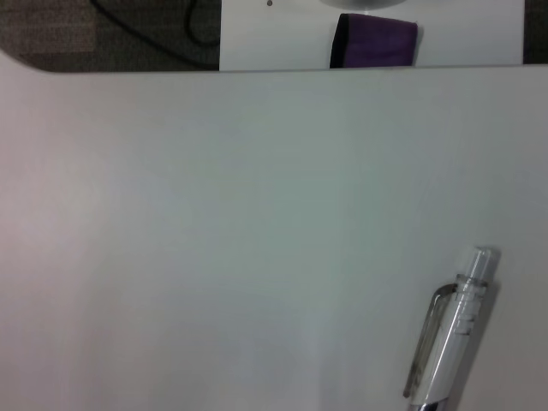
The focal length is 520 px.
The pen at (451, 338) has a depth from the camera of 196 millimeters.
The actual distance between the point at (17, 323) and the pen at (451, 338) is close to 180 millimeters.
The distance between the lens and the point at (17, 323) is 229 millimeters.
